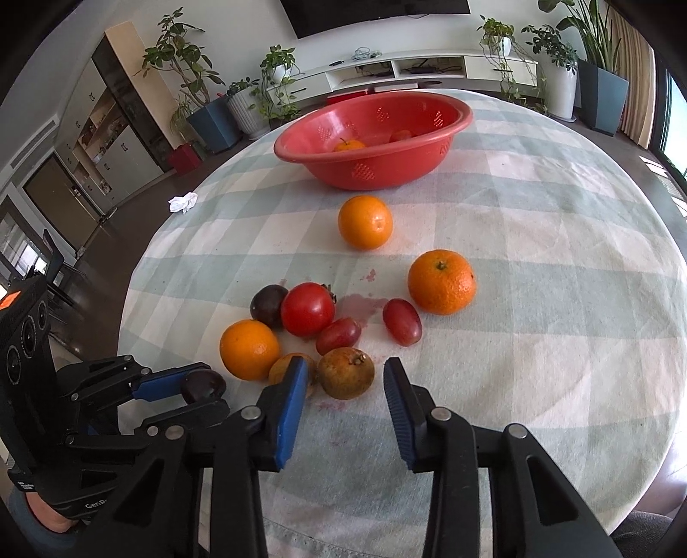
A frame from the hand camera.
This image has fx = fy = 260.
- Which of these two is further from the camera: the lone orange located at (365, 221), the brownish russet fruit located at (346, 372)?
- The lone orange.
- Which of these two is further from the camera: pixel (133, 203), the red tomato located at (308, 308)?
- Pixel (133, 203).
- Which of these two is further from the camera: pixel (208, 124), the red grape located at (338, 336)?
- Pixel (208, 124).
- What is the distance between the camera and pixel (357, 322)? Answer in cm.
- About 15.9 centimeters.
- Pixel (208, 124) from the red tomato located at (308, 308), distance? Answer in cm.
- About 264.5 centimeters.
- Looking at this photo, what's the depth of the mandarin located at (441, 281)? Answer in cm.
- About 12.7 centimeters.
